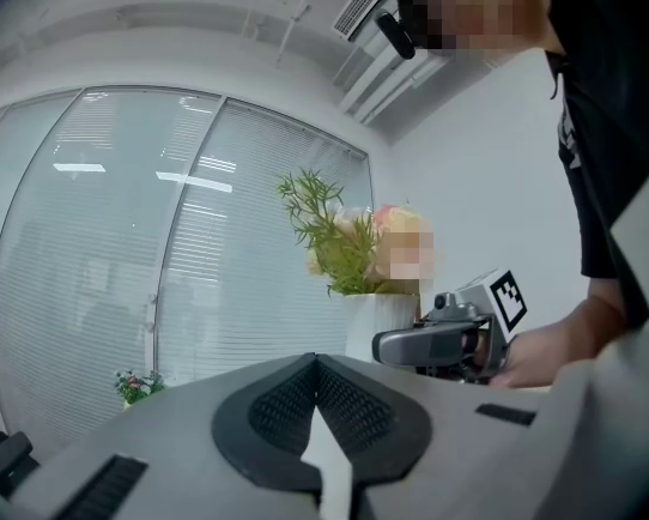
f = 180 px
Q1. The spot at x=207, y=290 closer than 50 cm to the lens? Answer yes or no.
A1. no

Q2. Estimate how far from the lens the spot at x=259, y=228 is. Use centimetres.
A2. The depth is 78.0 cm.

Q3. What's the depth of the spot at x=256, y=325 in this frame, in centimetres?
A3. Roughly 68.4 cm.

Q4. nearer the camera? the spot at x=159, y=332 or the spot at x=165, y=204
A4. The spot at x=159, y=332 is closer to the camera.

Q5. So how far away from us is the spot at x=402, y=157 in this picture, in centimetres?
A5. About 133.1 cm from the camera.

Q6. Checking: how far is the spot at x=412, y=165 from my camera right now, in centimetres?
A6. 123.7 cm or so.

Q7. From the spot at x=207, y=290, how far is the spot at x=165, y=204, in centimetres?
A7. roughly 40.8 cm

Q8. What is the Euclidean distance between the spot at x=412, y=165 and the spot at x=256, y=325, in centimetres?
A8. 148.2 cm or so.

